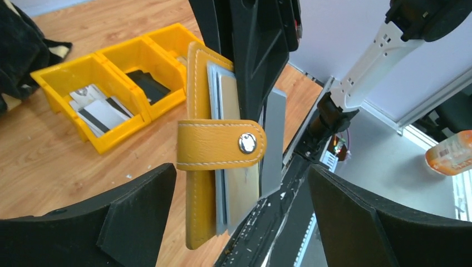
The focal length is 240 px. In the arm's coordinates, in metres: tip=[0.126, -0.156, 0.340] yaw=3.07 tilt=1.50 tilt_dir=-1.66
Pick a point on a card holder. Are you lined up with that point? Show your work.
Card holder: pixel (210, 152)
Going straight down, the gripper lands at: (239, 165)
Error right in the image ≈ -0.024 m
Error up in the image ≈ -0.019 m (measured in the arm's xy plane; from this camera angle, the point appears above the landing spot)
Image right, in the arm's axes = (cos(yaw), sin(yaw)) = (cos(3.07), sin(3.07)) = (-0.997, 0.072)
Image up, in the arm's axes = (-sin(yaw), cos(yaw)) = (-0.072, -0.997)
Move = error right × image right + error up × image up = -0.024 × (-0.997, 0.072) + (-0.019) × (-0.072, -0.997) = (0.025, 0.017) m
Target = tip + move = (0.126, -0.156) + (0.025, 0.017) = (0.151, -0.139) m
Length of the move = √(0.025² + 0.017²) = 0.030 m
Lined up (within 0.02 m)? 0.030 ≥ 0.02, so no
